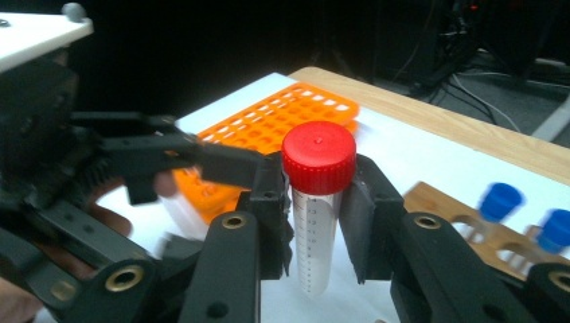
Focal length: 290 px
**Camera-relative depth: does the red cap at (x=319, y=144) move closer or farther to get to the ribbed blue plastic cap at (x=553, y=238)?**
farther

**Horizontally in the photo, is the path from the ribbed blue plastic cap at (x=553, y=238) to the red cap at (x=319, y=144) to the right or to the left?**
left

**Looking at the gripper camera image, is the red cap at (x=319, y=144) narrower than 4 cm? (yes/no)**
yes

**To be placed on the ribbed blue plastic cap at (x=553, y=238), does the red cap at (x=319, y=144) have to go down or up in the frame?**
down

